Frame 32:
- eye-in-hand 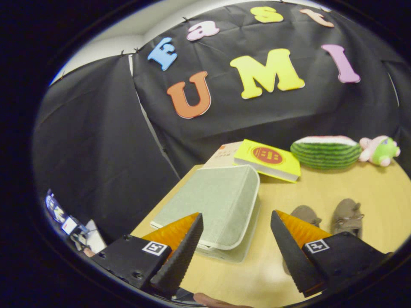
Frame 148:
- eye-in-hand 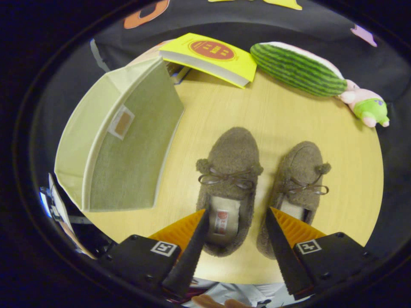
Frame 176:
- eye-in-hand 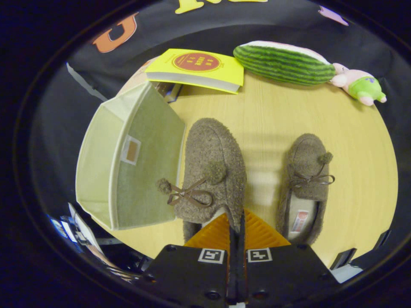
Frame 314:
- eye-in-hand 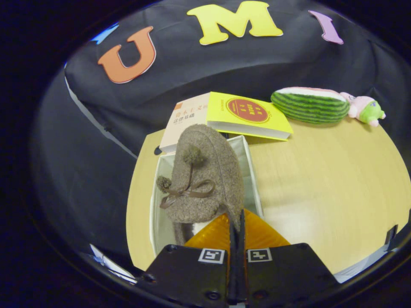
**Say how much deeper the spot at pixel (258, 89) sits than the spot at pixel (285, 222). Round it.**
29 centimetres

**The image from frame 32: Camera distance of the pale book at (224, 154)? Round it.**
64 centimetres

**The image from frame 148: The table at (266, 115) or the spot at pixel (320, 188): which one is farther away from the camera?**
the table at (266, 115)

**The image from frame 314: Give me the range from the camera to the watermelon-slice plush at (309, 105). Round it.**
30 centimetres

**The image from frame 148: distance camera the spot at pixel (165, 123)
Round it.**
25 centimetres

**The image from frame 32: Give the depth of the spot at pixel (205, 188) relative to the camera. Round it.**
34 centimetres

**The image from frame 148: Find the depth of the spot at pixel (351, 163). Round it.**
19 centimetres

